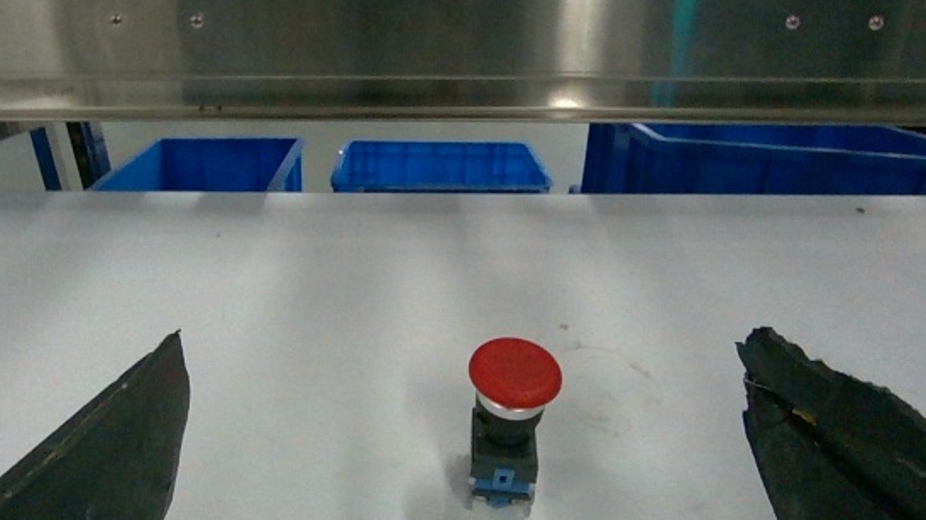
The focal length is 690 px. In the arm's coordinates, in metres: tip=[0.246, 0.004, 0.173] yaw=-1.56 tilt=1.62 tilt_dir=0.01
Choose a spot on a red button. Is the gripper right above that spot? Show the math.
Red button: at (515, 420)
Where the gripper would land: below the image
Gap right in the image ≈ 0.040 m
Gap up in the image ≈ 0.134 m
Image right, in the arm's axes = (cos(yaw), sin(yaw)) = (cos(-1.56), sin(-1.56)) = (0.011, -1.000)
Image up, in the arm's axes = (-sin(yaw), cos(yaw)) = (1.000, 0.011)
Move = gap right × image right + gap up × image up = 0.040 × (0.011, -1.000) + 0.134 × (1.000, 0.011) = (0.134, -0.039) m
New position = tip + move = (0.246, 0.004) + (0.134, -0.039) = (0.380, -0.035) m
Length of the move = √(0.134² + (-0.039)²) = 0.140 m
Lined up (within 0.02 m)? 0.140 ≥ 0.02, so no
